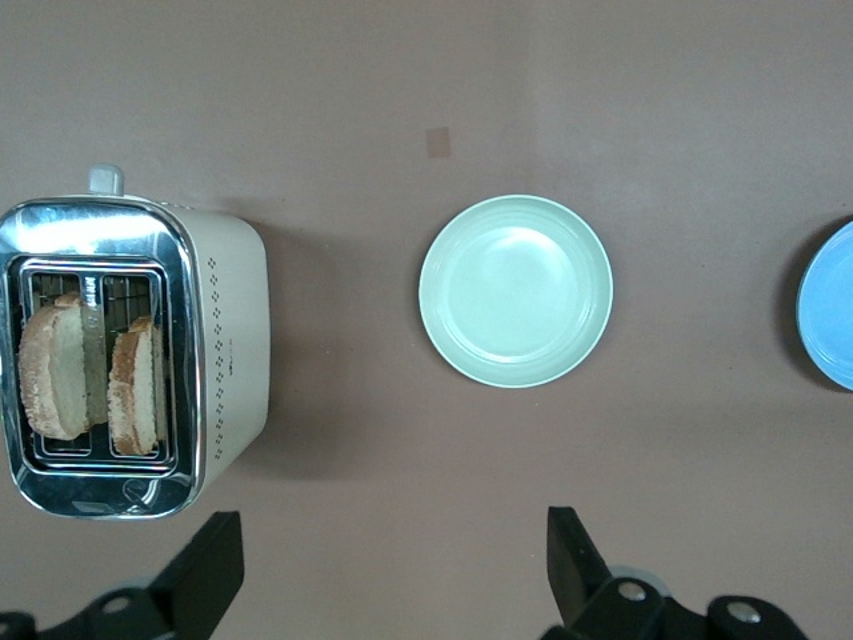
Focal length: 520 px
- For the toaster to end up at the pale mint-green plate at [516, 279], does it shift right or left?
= right
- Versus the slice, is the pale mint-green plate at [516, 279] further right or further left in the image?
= right
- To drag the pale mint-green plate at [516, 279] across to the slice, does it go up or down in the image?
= down
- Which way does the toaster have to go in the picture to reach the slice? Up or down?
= down
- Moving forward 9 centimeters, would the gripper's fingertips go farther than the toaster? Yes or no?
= No
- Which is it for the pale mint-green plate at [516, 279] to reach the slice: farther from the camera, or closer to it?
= closer
